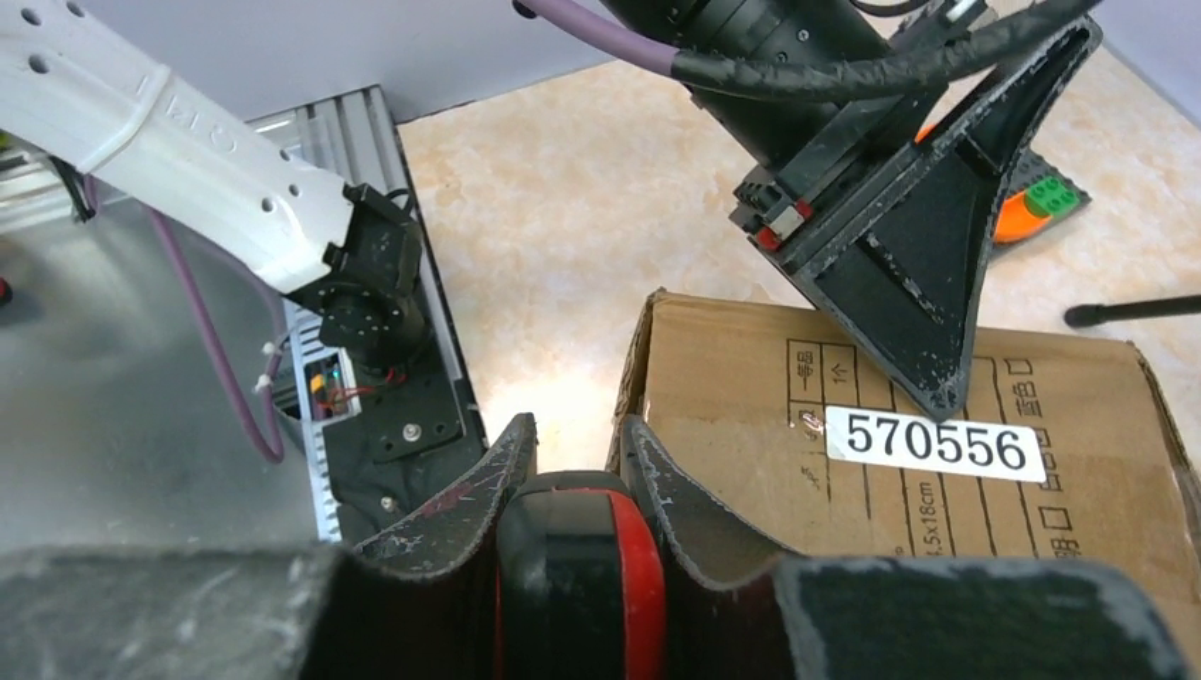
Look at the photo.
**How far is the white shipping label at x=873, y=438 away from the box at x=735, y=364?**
5.2 cm.

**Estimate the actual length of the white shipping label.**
7.1 cm.

